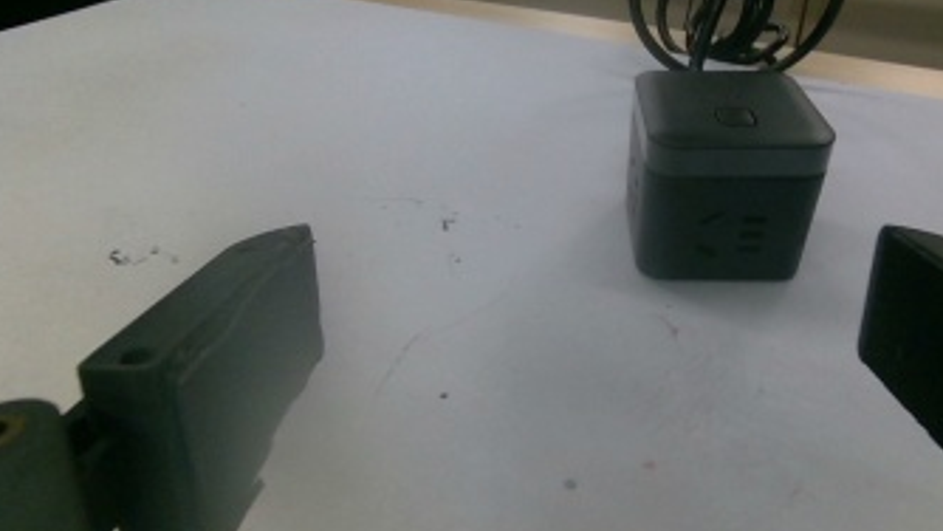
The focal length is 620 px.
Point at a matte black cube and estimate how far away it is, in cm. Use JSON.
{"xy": [729, 134], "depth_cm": 19.2}
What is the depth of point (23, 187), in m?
0.288
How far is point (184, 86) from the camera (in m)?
0.380
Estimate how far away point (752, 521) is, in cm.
14.9
